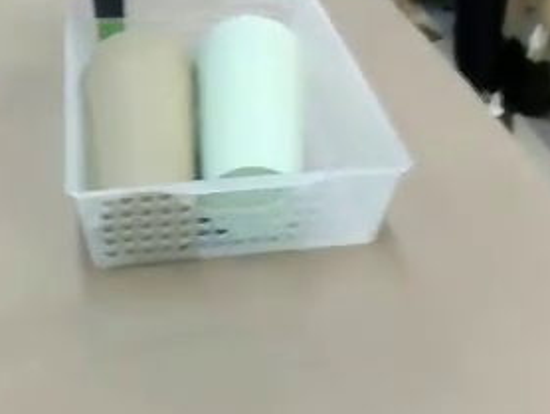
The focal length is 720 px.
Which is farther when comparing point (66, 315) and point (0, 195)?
point (0, 195)

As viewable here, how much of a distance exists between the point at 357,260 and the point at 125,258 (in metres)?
0.154

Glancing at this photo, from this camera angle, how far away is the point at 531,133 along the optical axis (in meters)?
2.275

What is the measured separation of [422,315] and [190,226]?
15.7 cm

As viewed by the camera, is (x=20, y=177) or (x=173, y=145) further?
(x=20, y=177)

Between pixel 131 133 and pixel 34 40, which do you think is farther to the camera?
pixel 34 40

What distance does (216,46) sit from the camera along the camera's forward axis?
522mm

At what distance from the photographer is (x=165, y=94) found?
0.478m

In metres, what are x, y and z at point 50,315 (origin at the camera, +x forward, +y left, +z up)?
(0.421, 0.137, -0.066)

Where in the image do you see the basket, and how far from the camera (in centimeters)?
(232, 216), 44.2 centimeters

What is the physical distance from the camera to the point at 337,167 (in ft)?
1.846

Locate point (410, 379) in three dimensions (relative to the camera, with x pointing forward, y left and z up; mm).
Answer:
(408, -81, -99)

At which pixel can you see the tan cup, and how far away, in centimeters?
(139,107), 46.3 centimeters

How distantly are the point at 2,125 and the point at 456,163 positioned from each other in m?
0.382

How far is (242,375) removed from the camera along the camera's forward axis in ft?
1.315

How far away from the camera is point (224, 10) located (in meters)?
0.639

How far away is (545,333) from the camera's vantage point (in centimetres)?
44.3

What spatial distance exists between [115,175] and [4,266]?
0.328ft

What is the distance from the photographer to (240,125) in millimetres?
475

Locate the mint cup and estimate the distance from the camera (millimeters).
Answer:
(248, 98), 489 millimeters
